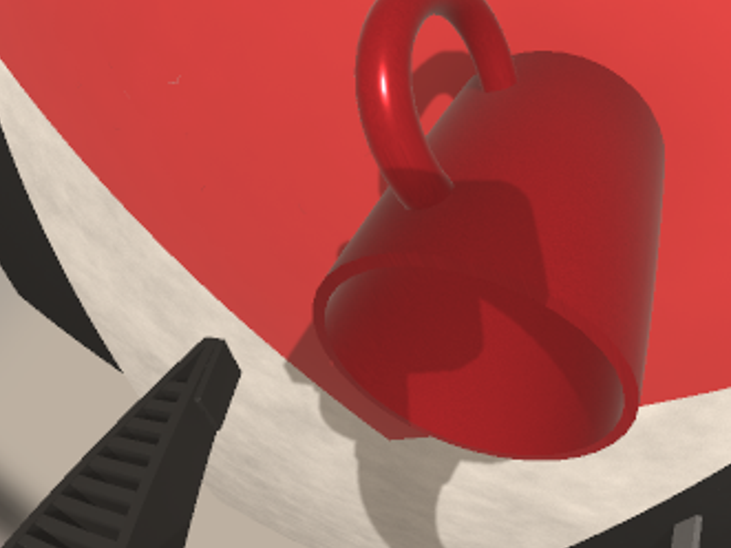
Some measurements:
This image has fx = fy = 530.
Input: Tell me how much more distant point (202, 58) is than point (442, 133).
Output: About 8.0 centimeters
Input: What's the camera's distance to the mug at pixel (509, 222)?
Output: About 8.7 centimeters
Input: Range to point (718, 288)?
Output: About 16.0 centimeters
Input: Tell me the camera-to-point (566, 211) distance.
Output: About 9.0 centimeters
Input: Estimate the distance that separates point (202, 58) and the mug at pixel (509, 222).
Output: About 16.4 centimeters
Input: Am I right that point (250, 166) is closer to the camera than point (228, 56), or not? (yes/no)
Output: No
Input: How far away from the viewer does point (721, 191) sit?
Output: About 13.5 centimeters
